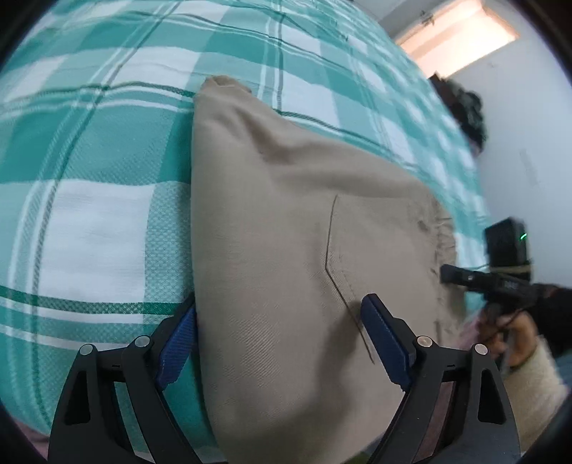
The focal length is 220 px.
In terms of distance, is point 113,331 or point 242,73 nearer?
point 113,331

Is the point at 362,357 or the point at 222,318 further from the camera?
the point at 362,357

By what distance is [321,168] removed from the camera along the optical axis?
0.15 m

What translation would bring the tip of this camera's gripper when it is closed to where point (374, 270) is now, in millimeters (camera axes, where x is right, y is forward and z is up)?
(65, 15, 11)

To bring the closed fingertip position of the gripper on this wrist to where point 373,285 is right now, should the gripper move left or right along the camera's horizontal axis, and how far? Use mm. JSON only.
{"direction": "right", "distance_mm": 62}

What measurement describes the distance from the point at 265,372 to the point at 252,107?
0.17 m

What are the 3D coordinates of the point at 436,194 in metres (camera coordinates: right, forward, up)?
(0.280, 0.329, 0.076)

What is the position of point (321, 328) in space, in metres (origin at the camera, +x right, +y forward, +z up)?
(0.021, 0.114, -0.051)

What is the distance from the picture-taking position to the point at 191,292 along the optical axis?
0.366 feet

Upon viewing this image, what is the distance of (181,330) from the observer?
0.08m

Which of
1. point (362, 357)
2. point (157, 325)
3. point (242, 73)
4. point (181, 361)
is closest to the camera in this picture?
point (181, 361)

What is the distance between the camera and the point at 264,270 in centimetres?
10.9

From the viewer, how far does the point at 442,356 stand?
5.8 cm

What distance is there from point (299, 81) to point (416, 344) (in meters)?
0.28

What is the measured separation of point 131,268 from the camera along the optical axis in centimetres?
10.0

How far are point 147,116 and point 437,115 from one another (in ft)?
2.78

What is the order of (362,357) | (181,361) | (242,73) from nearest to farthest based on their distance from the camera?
(181,361)
(362,357)
(242,73)

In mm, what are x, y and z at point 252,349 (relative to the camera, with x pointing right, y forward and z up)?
(-15, 94, -54)

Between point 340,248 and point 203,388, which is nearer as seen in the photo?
point 203,388

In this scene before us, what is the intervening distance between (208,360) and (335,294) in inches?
3.16

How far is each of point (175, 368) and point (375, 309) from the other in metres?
0.10

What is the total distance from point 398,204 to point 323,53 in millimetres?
302

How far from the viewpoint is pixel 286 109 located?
20.1 centimetres

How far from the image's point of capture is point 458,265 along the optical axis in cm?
29.2

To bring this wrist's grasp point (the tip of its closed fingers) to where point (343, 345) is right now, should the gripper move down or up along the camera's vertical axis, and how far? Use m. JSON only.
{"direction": "down", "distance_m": 0.030}

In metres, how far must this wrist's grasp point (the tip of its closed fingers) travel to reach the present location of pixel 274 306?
0.03

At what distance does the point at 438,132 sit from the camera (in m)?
0.48
